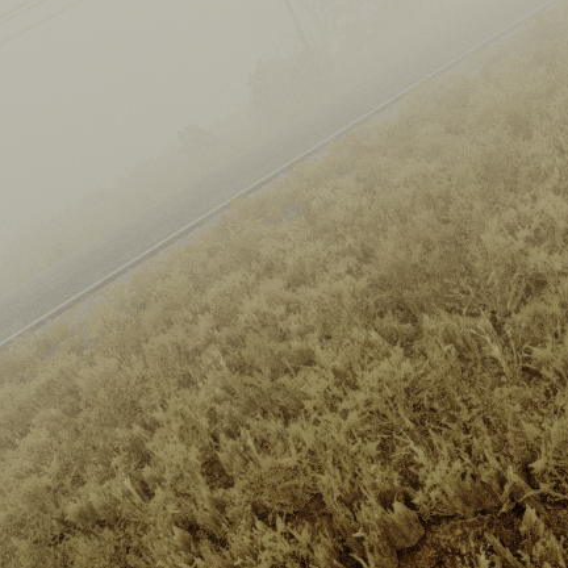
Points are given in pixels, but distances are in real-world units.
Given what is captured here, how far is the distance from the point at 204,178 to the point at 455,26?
49.1ft

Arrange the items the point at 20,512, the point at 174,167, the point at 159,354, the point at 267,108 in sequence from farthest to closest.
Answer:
the point at 174,167, the point at 267,108, the point at 159,354, the point at 20,512

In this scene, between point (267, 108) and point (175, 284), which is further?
point (267, 108)

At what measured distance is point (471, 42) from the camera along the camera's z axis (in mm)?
14958

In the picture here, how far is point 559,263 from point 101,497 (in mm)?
4393

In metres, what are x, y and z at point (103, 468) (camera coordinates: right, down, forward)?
(-1.82, 1.83, 4.10)

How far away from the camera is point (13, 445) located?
5582 mm

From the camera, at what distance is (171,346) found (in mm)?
5241

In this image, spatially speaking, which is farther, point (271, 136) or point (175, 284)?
point (271, 136)

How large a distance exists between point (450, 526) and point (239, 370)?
2756 mm

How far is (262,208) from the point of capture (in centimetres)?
970

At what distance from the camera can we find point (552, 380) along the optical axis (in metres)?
2.98

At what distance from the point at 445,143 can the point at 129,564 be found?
721cm

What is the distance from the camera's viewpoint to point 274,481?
299cm

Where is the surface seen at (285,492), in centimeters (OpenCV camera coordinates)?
(-1, 145, 306)

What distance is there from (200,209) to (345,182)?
210 inches

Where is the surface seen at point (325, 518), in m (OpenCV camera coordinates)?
(0.26, 1.60, 3.05)

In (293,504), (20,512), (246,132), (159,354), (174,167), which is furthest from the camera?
(174,167)

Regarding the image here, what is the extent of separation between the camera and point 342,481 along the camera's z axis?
3.04 m

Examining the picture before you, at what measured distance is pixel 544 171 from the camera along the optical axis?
5.47 metres

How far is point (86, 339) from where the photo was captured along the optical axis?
7496mm

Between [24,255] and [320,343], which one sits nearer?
[320,343]

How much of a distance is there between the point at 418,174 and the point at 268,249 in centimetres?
250
